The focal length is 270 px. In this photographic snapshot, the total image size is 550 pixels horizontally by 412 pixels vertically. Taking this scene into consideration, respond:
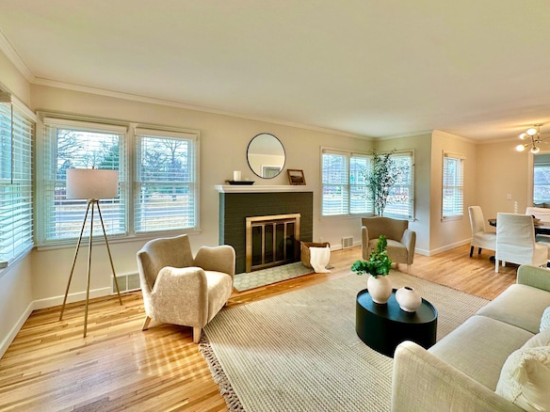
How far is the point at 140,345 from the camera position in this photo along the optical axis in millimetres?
2255

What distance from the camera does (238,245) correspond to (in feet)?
13.2

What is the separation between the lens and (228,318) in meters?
2.71

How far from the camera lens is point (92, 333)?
95.2 inches

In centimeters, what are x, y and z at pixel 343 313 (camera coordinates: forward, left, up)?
(282, -72, -114)

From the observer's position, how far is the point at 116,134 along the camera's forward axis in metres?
3.21

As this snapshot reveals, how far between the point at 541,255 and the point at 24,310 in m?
6.45

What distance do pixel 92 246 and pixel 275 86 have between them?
9.28ft

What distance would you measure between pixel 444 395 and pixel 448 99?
135 inches

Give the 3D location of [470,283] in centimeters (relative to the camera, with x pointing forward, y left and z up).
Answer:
(373, -270, -108)

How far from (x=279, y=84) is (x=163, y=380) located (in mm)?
2890

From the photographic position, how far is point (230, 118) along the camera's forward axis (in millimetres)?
4094

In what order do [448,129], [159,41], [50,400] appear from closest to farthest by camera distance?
[50,400], [159,41], [448,129]

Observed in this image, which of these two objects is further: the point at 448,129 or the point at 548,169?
the point at 548,169

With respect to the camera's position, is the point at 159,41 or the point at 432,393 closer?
the point at 432,393

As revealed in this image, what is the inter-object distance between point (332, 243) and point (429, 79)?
3.44 metres

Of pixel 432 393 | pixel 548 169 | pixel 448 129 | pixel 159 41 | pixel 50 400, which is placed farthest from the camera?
pixel 548 169

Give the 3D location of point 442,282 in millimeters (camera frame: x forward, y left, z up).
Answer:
(3759, -2334, -1072)

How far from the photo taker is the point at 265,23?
1842 mm

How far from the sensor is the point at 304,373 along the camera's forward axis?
1.92 meters

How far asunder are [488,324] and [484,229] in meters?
4.42

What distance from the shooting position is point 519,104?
351 cm

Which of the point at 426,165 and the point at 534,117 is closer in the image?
the point at 534,117
